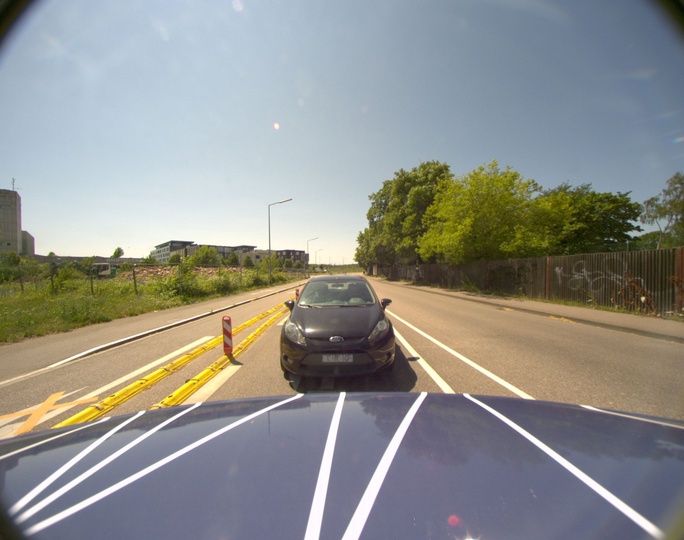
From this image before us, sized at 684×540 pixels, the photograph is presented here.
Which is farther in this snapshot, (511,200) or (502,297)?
(511,200)

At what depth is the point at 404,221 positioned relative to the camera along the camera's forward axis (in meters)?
25.2

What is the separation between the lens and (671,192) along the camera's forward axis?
46088 millimetres

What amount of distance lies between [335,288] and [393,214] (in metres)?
21.5

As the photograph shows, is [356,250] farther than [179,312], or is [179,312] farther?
[356,250]

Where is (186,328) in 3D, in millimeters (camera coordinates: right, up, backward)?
(-4870, -1743, -7472)

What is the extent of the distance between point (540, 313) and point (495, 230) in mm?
6842

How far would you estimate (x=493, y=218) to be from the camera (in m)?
14.2

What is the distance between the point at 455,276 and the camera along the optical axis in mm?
18646

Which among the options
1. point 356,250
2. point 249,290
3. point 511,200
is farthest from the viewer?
point 356,250

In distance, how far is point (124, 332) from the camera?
6731 mm

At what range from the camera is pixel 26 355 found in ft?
16.3

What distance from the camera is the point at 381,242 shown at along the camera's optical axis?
26335 millimetres

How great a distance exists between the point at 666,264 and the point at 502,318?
4.56 metres

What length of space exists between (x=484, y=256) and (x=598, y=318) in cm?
825

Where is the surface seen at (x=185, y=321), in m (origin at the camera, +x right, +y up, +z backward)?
(-5.42, -1.66, -8.22)

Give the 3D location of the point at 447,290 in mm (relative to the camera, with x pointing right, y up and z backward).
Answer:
(7892, -1342, -18136)

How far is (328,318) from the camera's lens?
3.71m

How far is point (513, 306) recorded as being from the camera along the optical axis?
10.5 metres

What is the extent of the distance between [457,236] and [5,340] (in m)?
16.6

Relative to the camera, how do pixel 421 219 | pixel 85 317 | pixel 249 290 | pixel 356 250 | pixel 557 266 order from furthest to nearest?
pixel 356 250 → pixel 421 219 → pixel 249 290 → pixel 557 266 → pixel 85 317

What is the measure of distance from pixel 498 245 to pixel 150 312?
17.5m

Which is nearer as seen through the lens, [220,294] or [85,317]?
[85,317]
